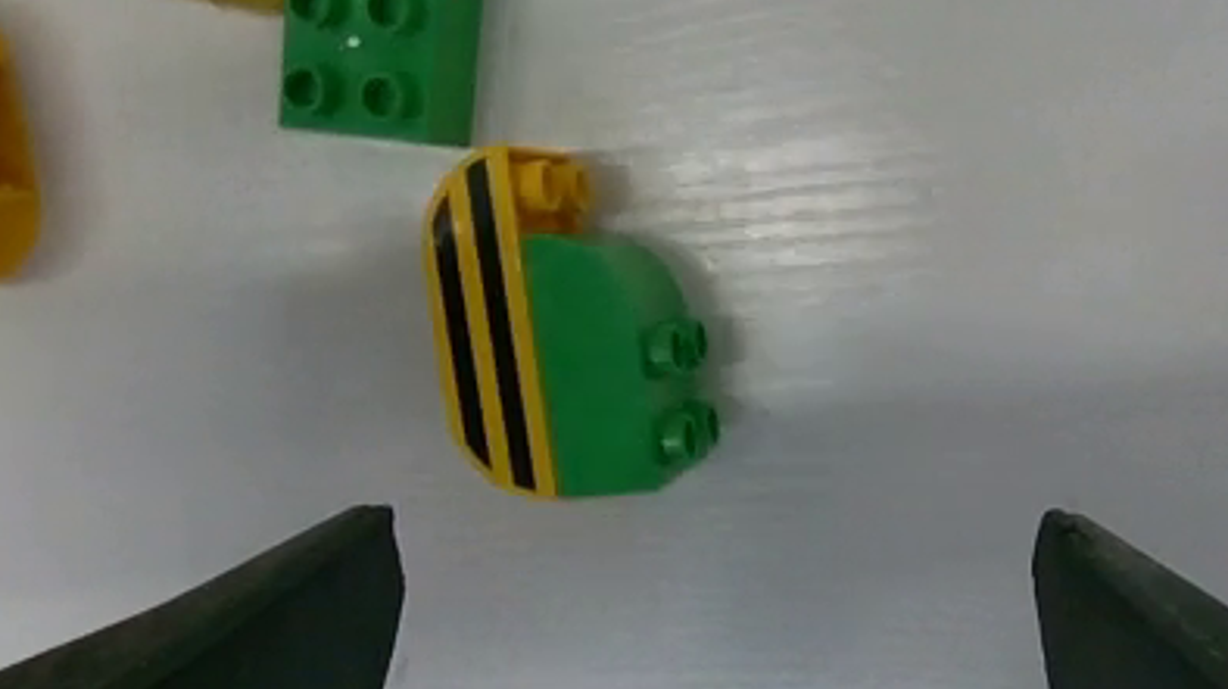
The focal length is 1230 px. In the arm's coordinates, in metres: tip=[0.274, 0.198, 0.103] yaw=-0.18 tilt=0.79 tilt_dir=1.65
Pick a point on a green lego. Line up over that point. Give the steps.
Green lego: pixel (381, 7)
Where the gripper would land: (850, 435)
Offset right in the image ≈ -0.084 m
Offset up in the image ≈ 0.080 m
Image right, in the arm's axes = (cos(yaw), sin(yaw)) = (cos(-0.18), sin(-0.18)) = (0.984, -0.179)
Image up, in the arm's axes = (-sin(yaw), cos(yaw)) = (0.179, 0.984)
Move = offset right × image right + offset up × image up = -0.084 × (0.984, -0.179) + 0.080 × (0.179, 0.984) = (-0.068, 0.094) m
New position = tip + move = (0.274, 0.198) + (-0.068, 0.094) = (0.206, 0.292) m
Length of the move = √((-0.068)² + 0.094²) = 0.116 m
Lined up before the move (within 0.02 m)? 0.116 ≥ 0.02, so no
